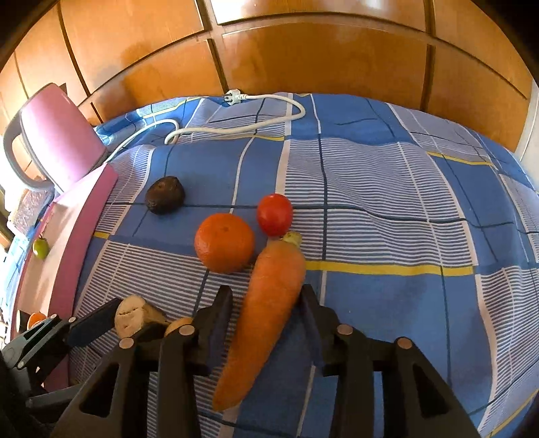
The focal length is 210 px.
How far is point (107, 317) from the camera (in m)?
0.109
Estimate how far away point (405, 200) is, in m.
0.149
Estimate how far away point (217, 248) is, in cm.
12.0
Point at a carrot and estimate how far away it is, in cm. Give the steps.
Pixel: (265, 303)
Endpoints: (239, 315), (282, 330)
Apparent span = √((282 - 239)² + (330 - 315)²) = 46 px
Real span ≈ 2.4 cm
Distance from the camera = focal length × real span / apparent span = 210 × 2.4 / 46 = 11.0 cm
